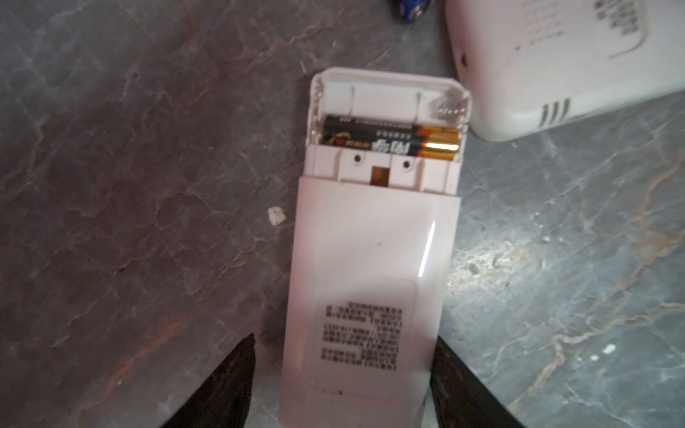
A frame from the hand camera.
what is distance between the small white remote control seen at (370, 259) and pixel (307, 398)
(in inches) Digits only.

2.0

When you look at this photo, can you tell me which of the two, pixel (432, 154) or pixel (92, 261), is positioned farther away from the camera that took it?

pixel (92, 261)

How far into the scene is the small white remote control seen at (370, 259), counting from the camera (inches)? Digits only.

3.1

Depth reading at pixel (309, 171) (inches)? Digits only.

3.1

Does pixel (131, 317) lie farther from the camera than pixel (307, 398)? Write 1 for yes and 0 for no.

1

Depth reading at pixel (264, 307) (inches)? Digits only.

4.0

